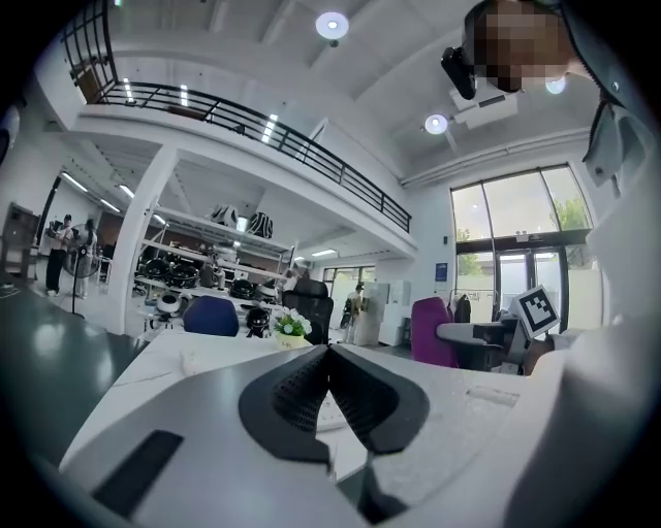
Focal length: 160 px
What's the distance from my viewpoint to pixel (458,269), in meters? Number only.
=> 3.091
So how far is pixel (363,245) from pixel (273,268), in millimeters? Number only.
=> 4035
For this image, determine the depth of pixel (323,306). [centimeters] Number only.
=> 148.9
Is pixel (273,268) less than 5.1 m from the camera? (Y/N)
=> N
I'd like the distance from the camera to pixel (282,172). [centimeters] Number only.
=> 198.5
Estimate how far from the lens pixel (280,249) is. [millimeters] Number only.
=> 2301
